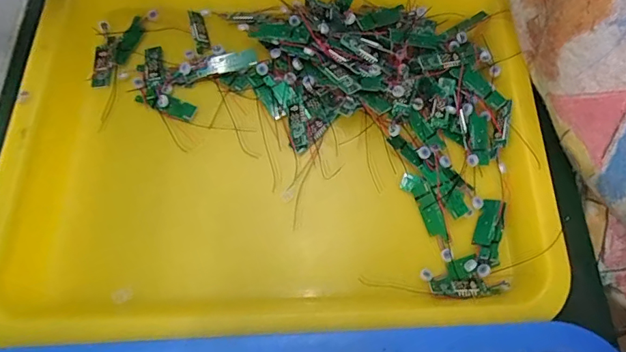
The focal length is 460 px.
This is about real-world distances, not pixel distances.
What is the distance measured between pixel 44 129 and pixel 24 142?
0.013 m

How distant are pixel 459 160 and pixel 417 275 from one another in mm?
87

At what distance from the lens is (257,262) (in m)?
0.298

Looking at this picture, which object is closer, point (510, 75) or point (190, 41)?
point (510, 75)

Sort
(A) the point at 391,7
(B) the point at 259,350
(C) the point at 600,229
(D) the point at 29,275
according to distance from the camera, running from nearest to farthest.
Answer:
1. (B) the point at 259,350
2. (D) the point at 29,275
3. (C) the point at 600,229
4. (A) the point at 391,7

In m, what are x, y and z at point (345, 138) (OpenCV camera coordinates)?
(0.024, -0.027, 0.317)

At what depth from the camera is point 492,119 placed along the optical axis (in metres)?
0.312

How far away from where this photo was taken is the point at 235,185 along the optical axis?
0.315m

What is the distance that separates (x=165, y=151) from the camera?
320 millimetres

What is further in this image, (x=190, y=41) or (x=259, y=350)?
(x=190, y=41)

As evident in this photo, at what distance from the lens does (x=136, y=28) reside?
1.150 feet

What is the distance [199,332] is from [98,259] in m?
0.085

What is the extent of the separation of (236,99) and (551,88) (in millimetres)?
208

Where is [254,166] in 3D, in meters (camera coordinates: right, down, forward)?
(-0.038, -0.007, 0.315)

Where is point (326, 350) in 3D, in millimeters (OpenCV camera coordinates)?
(8, 89, 243)

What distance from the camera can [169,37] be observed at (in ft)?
1.145

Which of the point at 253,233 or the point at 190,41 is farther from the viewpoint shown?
the point at 190,41

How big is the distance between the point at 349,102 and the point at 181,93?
0.388ft

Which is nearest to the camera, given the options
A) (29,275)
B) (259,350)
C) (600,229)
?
(259,350)

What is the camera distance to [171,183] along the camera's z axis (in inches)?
12.43

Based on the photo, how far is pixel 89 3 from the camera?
355mm

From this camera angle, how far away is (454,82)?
0.312 meters

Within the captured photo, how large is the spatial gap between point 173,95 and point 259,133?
69 millimetres
